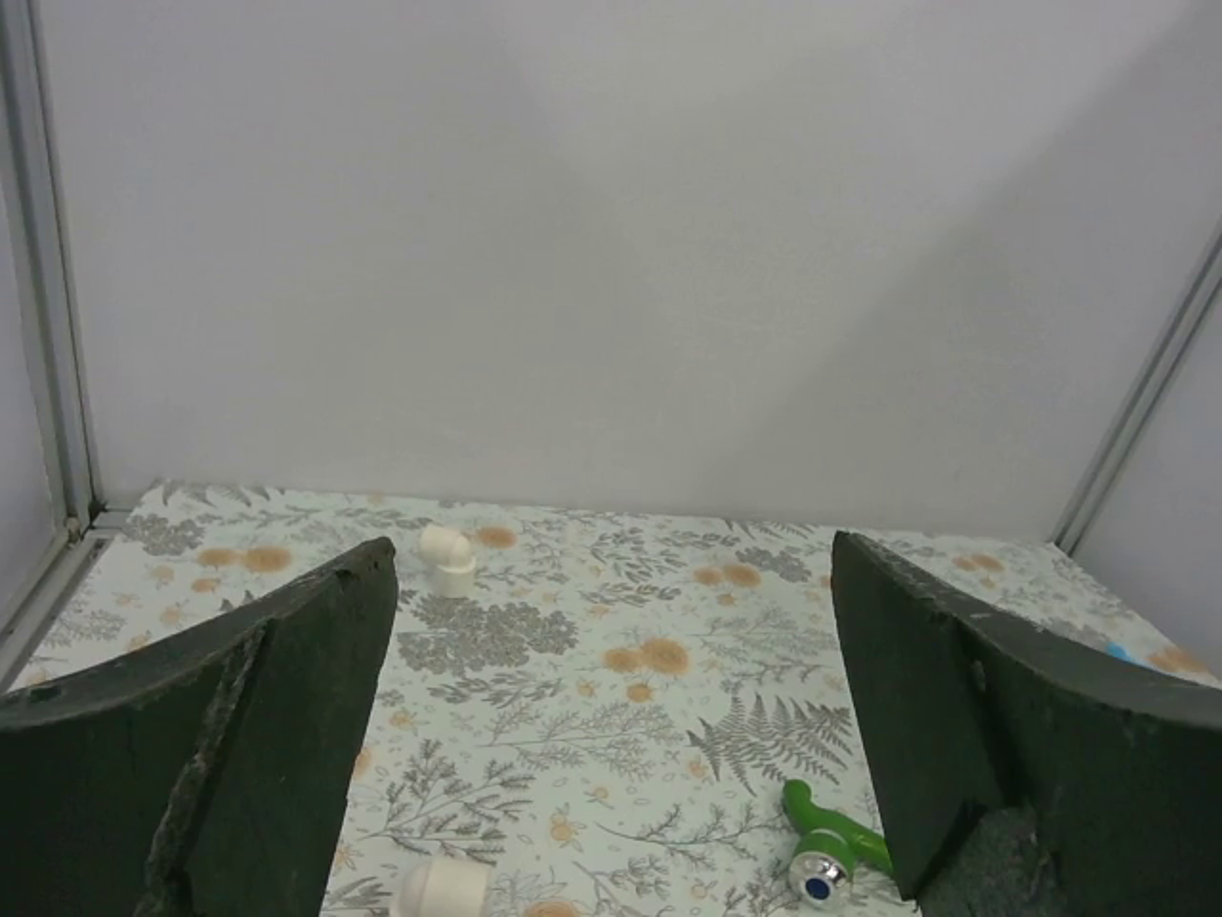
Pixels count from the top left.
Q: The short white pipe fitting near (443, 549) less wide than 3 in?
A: yes
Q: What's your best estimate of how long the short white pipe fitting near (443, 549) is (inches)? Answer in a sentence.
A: The overall length of the short white pipe fitting near (443, 549) works out to 2.5 in.
